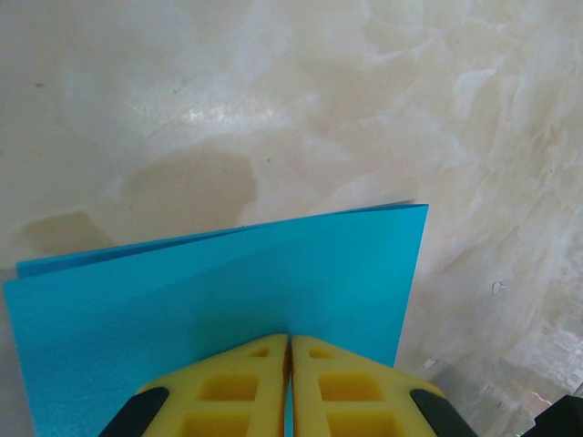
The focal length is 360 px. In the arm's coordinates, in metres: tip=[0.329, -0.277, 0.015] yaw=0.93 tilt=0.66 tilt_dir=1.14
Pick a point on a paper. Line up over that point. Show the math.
Paper: at (104, 327)
Spot straight below the gripper: (287, 350)
Gap right in the picture ≈ -0.041 m
Gap up in the picture ≈ 0.025 m
Picture right, in the arm's axes = (cos(yaw), sin(yaw)) = (cos(0.93), sin(0.93)) = (0.598, 0.802)
Picture up, in the arm's axes = (-sin(yaw), cos(yaw)) = (-0.802, 0.598)
Move = gap right × picture right + gap up × picture up = -0.041 × (0.598, 0.802) + 0.025 × (-0.802, 0.598) = (-0.045, -0.018) m
New position = tip + move = (0.329, -0.277) + (-0.045, -0.018) = (0.284, -0.295) m
Distance to move = √((-0.045)² + (-0.018)²) = 0.048 m
Lined up before the move (within 0.02 m)? 0.048 ≥ 0.02, so no
